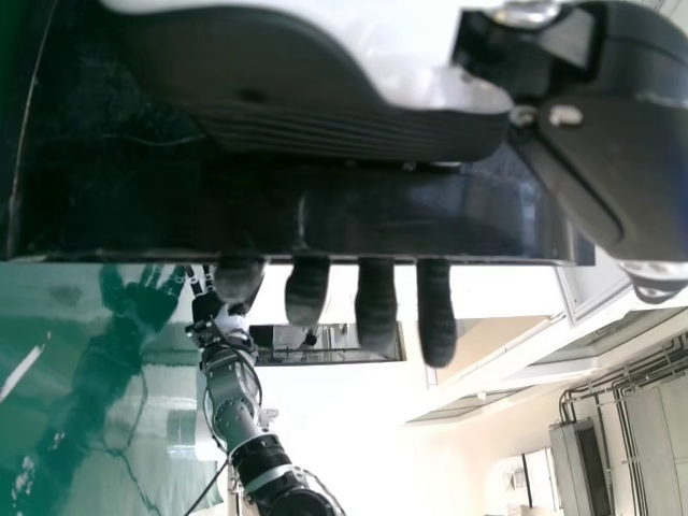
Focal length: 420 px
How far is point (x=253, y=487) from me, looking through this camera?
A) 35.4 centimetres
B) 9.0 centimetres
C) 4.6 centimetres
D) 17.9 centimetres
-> A) 35.4 centimetres
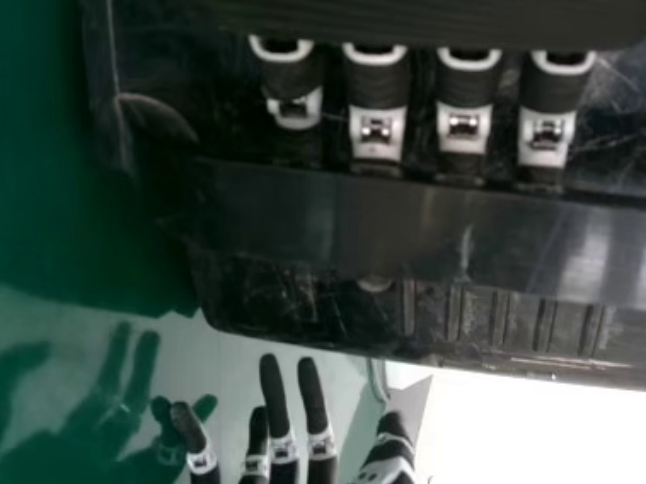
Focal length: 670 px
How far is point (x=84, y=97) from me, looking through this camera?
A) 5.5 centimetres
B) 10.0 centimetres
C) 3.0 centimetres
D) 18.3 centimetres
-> D) 18.3 centimetres
